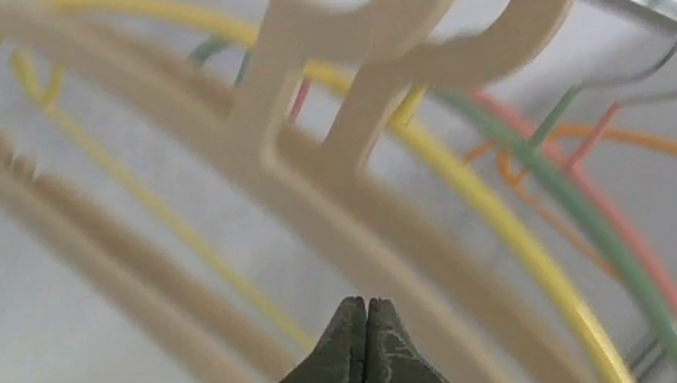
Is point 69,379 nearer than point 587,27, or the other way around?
point 587,27

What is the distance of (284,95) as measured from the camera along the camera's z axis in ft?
0.680

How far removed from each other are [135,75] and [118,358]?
17.98 inches

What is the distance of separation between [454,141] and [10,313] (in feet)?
1.303

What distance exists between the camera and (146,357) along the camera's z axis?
0.630 meters

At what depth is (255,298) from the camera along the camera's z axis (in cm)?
62.0

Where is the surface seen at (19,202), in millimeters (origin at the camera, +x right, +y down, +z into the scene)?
(-140, 5, 301)

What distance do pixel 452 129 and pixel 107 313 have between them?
13.30 inches

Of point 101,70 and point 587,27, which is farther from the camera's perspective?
point 587,27

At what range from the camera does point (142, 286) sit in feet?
0.958

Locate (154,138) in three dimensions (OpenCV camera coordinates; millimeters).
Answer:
(-134, -38, 501)

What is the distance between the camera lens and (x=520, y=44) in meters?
0.190

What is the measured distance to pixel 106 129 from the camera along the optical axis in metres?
0.485

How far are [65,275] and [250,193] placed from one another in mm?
378

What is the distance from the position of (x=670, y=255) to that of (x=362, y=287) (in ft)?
2.303

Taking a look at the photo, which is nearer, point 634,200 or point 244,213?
point 244,213

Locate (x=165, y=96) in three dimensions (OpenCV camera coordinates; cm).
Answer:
(-5.7, -3.1, 22.7)

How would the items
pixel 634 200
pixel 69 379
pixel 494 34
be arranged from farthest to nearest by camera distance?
pixel 634 200 > pixel 69 379 > pixel 494 34

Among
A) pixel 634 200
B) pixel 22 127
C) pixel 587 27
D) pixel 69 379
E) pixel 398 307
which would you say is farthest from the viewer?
pixel 634 200

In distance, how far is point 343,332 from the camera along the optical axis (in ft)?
0.391

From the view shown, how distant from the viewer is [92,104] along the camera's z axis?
0.471 m

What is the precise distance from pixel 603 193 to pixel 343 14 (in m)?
0.579

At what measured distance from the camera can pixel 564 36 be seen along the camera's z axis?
1.825 ft
